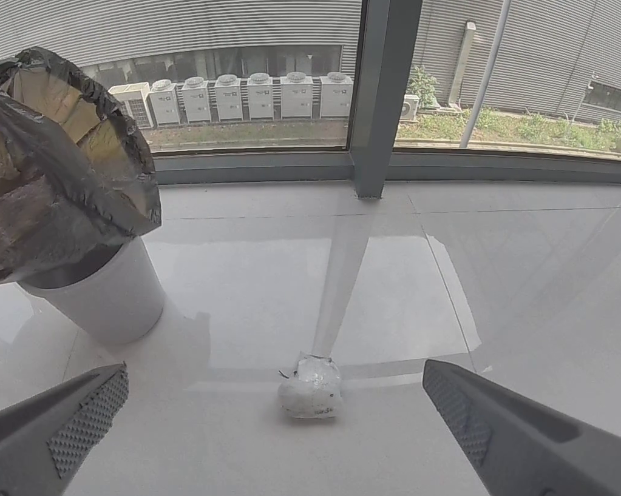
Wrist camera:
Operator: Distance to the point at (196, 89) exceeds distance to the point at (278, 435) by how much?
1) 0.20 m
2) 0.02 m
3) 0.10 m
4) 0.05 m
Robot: 1) 0.20 m
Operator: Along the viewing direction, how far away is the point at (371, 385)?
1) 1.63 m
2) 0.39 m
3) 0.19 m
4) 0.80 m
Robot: 2) 0.39 m
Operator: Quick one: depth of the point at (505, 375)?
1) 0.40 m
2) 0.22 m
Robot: 1) 0.40 m
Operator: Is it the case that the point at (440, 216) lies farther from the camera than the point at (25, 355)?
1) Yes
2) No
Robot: 1) Yes
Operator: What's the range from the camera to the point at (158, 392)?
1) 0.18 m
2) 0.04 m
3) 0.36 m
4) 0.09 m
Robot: 3) 0.36 m
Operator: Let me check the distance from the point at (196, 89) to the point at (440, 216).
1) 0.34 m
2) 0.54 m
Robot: 2) 0.54 m
